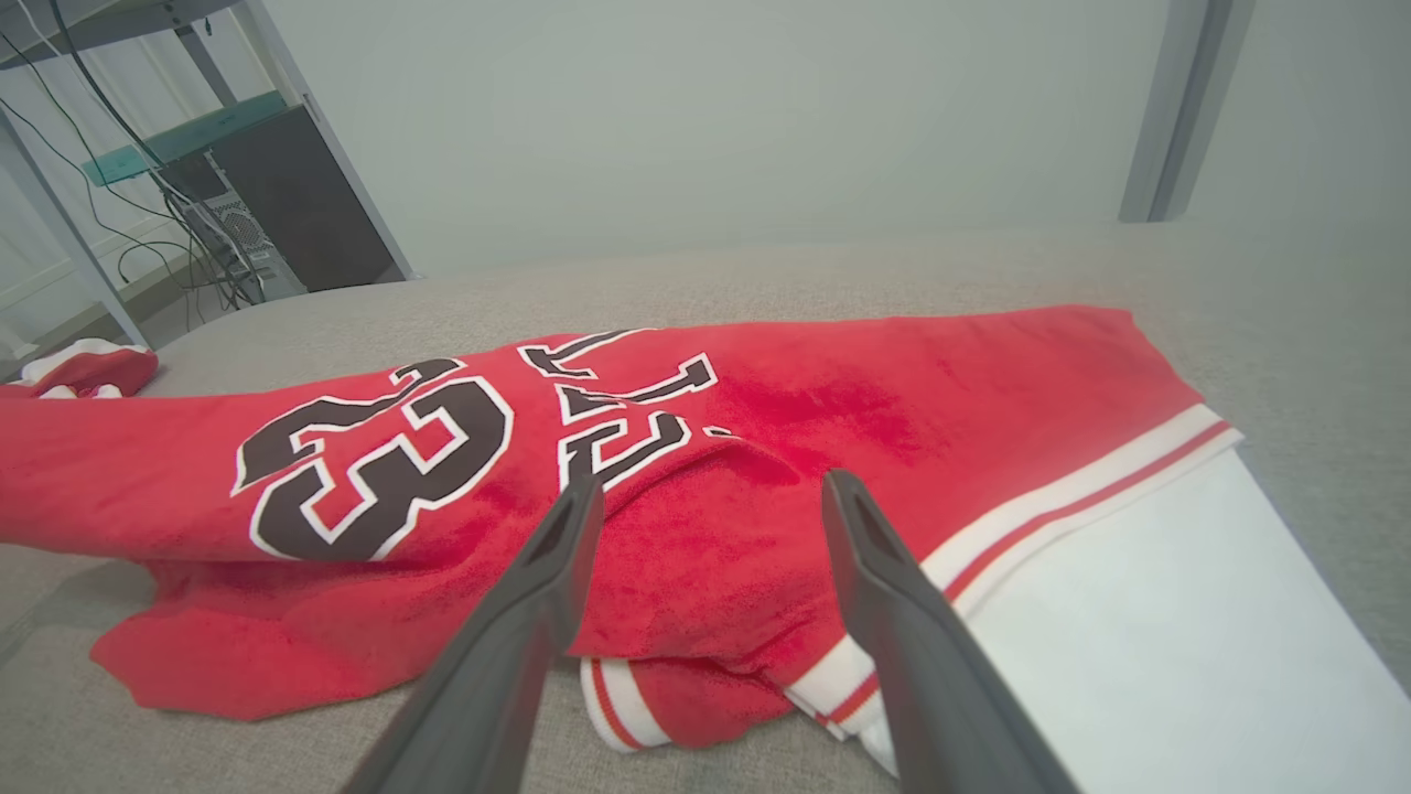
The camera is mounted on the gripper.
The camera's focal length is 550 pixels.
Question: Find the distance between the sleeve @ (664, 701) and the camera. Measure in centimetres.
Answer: 13.4 cm

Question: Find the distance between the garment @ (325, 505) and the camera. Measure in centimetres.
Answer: 15.6 cm

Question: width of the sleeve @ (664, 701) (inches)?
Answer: 0.9 in

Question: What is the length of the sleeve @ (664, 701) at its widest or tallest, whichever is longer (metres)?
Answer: 0.052 m

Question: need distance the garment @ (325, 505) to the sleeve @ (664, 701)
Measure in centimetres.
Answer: 11.1 cm

